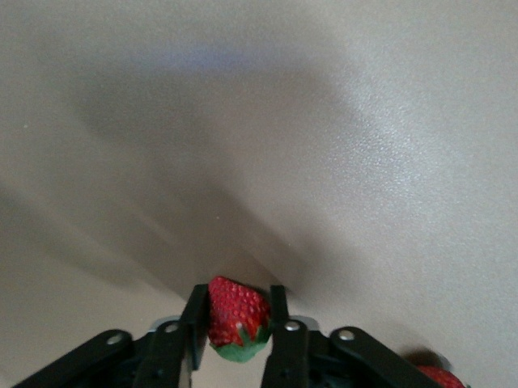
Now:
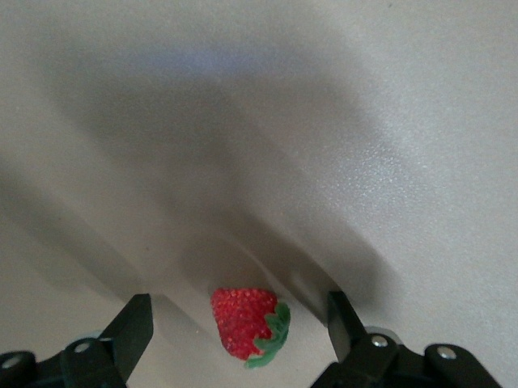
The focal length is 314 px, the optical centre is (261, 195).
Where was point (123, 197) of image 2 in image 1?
[317, 294]
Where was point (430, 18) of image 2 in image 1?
out of view
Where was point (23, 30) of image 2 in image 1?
[241, 158]
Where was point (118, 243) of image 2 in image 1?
hidden
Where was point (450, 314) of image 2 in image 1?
out of view
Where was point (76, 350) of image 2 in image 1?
on the gripper
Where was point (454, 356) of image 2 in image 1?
on the gripper
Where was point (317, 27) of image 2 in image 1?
out of view
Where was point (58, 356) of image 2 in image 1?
on the gripper
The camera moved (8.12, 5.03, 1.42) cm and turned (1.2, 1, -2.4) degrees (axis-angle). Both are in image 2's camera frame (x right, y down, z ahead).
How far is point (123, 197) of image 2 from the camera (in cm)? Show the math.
Same point in image 1: (317, 294)
Lens distortion: small
Corrected for the turn = (317, 294) rotated by (-1.2, -1, 2.4) degrees = (307, 303)
Parallax in x = 307 - 123 = 184 px
Pixels from centre = 307 - 261 = 46 px
Depth = (focal length × move right - pixels from centre × move ahead) / parallax = (314 × 8.12 - 46 × 1.42) / 184 = (2549.68 - 65.32) / 184 = 2484.36 / 184 = 13.5 cm
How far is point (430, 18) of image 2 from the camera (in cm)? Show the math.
Same point in image 1: out of view, so can't triangulate
Depth by eye ≈ 10.6 cm
